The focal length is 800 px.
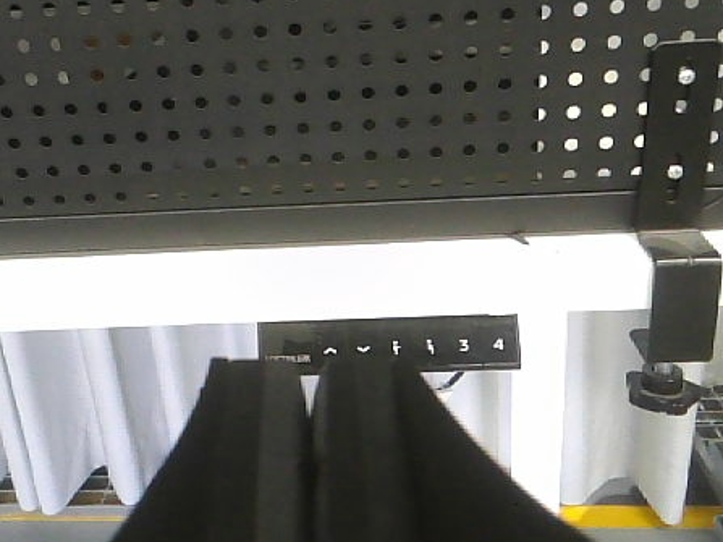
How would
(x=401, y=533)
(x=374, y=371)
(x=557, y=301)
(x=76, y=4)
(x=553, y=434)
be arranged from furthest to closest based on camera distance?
(x=553, y=434) → (x=557, y=301) → (x=76, y=4) → (x=374, y=371) → (x=401, y=533)

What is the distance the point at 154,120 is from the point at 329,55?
92mm

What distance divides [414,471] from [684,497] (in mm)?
1404

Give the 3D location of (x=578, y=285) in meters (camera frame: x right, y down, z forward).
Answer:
(0.104, 0.006, 0.396)

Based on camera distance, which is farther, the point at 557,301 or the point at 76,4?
the point at 557,301

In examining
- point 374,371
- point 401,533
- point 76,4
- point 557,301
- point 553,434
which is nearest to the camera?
point 401,533

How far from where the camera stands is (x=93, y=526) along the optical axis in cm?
138.6

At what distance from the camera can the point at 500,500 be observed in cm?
8.2

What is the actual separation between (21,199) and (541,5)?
0.272 m

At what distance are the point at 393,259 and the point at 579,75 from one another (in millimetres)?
125

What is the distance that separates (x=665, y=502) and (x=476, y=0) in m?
1.187

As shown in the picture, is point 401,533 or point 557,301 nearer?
point 401,533

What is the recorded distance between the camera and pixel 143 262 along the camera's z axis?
41.3cm

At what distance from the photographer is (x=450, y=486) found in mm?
84

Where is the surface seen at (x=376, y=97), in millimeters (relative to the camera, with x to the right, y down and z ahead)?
(7, -82, 377)

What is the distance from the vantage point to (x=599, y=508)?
1.406 metres

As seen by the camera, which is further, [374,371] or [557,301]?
[557,301]

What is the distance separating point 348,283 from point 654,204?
0.153 meters

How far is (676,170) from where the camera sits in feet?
1.278

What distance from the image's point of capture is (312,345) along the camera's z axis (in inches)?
15.85

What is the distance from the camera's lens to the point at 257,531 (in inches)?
3.10

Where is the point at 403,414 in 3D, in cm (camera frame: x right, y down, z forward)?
(0.5, 1.7, 9.9)

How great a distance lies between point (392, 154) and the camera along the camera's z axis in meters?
0.391
